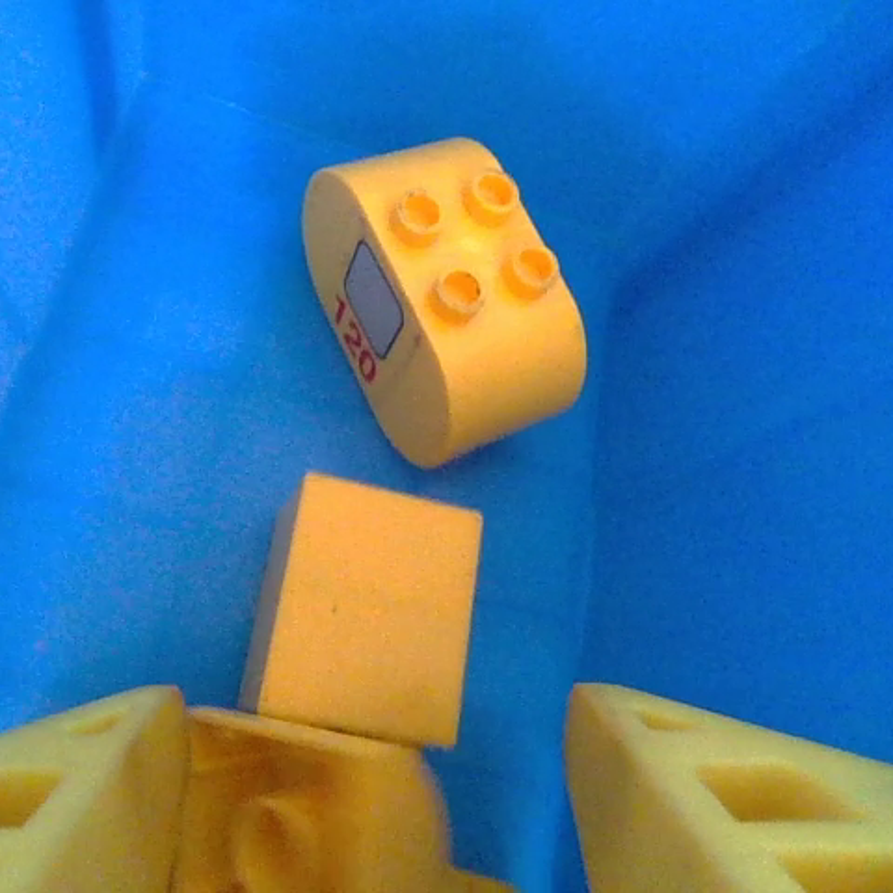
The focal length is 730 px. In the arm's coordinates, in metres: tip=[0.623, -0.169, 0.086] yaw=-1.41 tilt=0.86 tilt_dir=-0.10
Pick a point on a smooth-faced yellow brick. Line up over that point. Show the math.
Smooth-faced yellow brick: at (361, 603)
Going straight down, the gripper lands at: (362, 725)
Offset right in the image ≈ 0.004 m
Offset up in the image ≈ 0.019 m
Image right, in the arm's axes = (cos(yaw), sin(yaw)) = (cos(-1.41), sin(-1.41)) = (0.160, -0.987)
Image up, in the arm's axes = (-sin(yaw), cos(yaw)) = (0.987, 0.160)
Move = offset right × image right + offset up × image up = 0.004 × (0.160, -0.987) + 0.019 × (0.987, 0.160) = (0.019, -0.001) m
Target = tip + move = (0.623, -0.169) + (0.019, -0.001) = (0.642, -0.170) m
Distance to move = √(0.019² + (-0.001)²) = 0.019 m
Lined up already (within 0.02 m)? 0.019 < 0.02, so yes
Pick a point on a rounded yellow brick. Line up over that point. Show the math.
Rounded yellow brick: at (445, 298)
Going straight down, the gripper lands at: (362, 725)
Offset right in the image ≈ 0.015 m
Offset up in the image ≈ 0.069 m
Image right, in the arm's axes = (cos(yaw), sin(yaw)) = (cos(-1.41), sin(-1.41)) = (0.160, -0.987)
Image up, in the arm's axes = (-sin(yaw), cos(yaw)) = (0.987, 0.160)
Move = offset right × image right + offset up × image up = 0.015 × (0.160, -0.987) + 0.069 × (0.987, 0.160) = (0.071, -0.004) m
Target = tip + move = (0.623, -0.169) + (0.071, -0.004) = (0.694, -0.173) m
Distance to move = √(0.071² + (-0.004)²) = 0.071 m
Lined up already (within 0.02 m)? 0.071 ≥ 0.02, so no
